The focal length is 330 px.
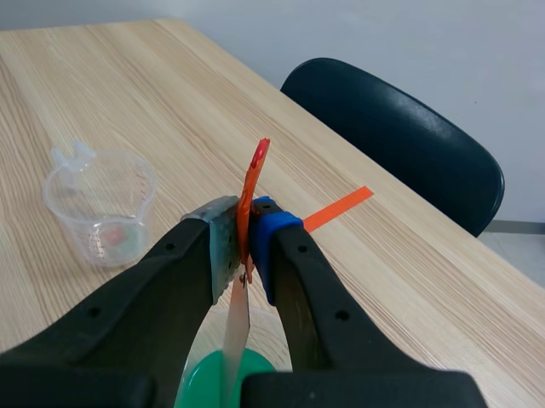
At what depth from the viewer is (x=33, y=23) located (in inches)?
30.60

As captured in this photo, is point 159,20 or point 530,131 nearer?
point 159,20

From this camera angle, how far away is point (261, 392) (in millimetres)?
43

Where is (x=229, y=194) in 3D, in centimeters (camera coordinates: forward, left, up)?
(43.9, 6.3, 1.0)

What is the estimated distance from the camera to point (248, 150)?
507 millimetres

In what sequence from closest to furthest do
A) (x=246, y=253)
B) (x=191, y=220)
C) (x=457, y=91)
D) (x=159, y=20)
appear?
(x=191, y=220), (x=246, y=253), (x=159, y=20), (x=457, y=91)

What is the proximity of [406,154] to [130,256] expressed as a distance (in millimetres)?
445

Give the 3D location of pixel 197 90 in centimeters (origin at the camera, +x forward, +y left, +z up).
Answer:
(60.1, 14.4, 20.2)

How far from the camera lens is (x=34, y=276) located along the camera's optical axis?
0.319 meters

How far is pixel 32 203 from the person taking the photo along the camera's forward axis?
375 millimetres

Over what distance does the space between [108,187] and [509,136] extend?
1.286 m

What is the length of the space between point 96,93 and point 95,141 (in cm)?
12.7

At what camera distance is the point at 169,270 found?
79 mm

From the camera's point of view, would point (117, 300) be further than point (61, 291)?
No

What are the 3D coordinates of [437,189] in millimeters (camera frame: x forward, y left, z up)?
(521, -251, 19)

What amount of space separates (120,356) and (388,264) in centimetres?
38.4

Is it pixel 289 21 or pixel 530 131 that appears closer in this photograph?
pixel 289 21

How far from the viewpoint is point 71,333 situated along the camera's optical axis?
2.24 inches

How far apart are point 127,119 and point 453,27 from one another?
84.5 centimetres

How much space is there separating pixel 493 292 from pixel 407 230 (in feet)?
0.407

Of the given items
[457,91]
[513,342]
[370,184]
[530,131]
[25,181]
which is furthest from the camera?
[530,131]

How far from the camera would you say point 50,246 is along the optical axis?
0.343m

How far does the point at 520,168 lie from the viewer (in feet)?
4.171
